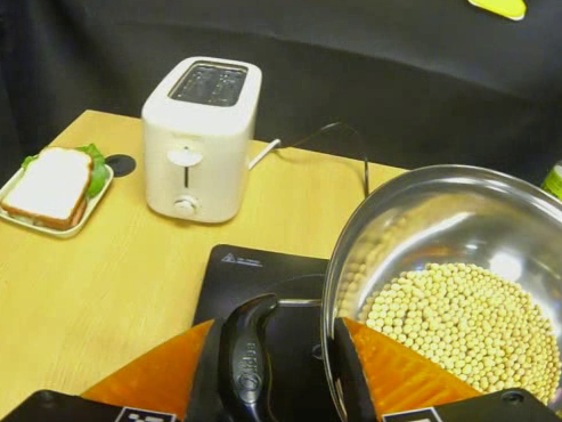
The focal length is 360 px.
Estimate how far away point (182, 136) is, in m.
0.347
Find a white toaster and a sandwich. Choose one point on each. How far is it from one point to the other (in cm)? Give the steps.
White toaster: at (201, 140), depth ≈ 35.1 cm
Sandwich: at (54, 189), depth ≈ 35.8 cm
Gap in the image plane ≈ 19.4 cm
Depth gap = 35.8 - 35.1 = 0.7 cm
Distance = √(gap in the image plane² + depth gap²) = √(19.4² + 0.7²) = 19.4 cm
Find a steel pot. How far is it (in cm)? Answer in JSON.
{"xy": [532, 243], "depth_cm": 23.1}
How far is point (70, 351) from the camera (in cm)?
24.2
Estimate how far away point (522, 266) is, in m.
0.230
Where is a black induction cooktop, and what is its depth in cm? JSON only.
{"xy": [253, 277], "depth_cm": 33.0}
